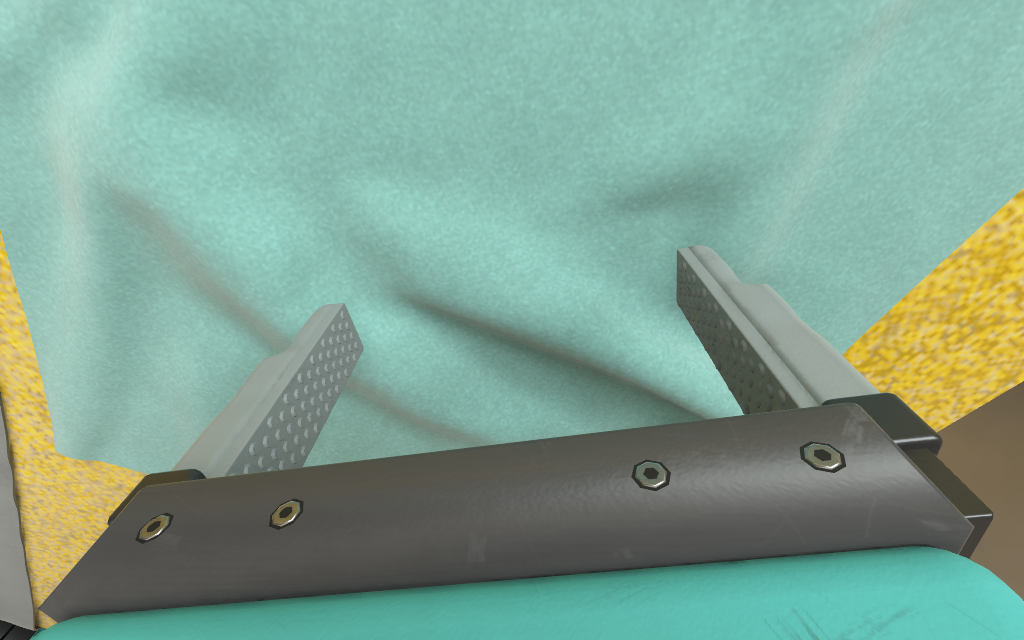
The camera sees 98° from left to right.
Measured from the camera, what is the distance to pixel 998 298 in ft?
0.655

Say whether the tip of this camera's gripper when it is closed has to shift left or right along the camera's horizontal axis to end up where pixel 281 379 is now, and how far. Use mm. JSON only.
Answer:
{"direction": "left", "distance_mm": 60}

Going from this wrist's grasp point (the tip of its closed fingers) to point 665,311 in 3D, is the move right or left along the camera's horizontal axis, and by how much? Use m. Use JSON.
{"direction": "right", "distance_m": 0.071}

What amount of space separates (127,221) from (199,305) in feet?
0.147

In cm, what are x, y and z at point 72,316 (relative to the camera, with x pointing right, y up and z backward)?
(-20.7, 0.2, -21.1)

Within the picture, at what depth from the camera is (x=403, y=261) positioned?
18.8cm

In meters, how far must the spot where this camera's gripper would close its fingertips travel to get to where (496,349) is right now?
0.071

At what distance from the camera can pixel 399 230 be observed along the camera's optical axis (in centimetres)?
18.3

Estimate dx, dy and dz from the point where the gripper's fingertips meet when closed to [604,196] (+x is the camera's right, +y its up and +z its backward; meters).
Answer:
(0.038, 0.043, -0.025)

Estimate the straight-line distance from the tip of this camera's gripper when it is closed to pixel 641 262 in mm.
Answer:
73

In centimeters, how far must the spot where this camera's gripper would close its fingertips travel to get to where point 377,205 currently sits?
7.2

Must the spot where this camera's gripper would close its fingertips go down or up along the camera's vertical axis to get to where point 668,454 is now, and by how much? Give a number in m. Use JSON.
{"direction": "down", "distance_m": 0.024}

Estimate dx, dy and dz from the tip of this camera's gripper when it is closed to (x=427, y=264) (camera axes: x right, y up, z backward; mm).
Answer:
(-34, 17, -34)

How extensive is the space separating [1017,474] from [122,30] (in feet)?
4.399

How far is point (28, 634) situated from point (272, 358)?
2.842 ft

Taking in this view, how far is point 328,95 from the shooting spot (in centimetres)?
16.2

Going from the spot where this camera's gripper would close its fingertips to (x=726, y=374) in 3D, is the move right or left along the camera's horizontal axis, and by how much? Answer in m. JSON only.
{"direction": "right", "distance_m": 0.055}

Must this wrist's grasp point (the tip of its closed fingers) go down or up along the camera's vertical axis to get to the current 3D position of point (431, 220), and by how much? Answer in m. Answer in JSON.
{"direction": "up", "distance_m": 0.034}

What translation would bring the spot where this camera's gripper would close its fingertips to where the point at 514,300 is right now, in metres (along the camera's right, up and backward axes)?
(0.002, 0.002, -0.036)

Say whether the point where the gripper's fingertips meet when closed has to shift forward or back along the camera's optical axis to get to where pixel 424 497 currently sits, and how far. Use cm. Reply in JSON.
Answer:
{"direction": "back", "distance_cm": 9.2}
